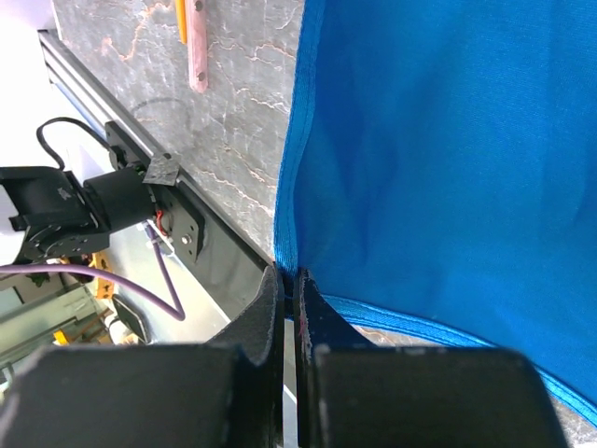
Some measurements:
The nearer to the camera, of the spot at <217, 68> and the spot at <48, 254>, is the spot at <217, 68>.
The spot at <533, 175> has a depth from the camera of 5 inches.
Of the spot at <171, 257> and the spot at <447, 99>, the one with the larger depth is the spot at <171, 257>.
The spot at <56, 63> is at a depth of 20 inches.
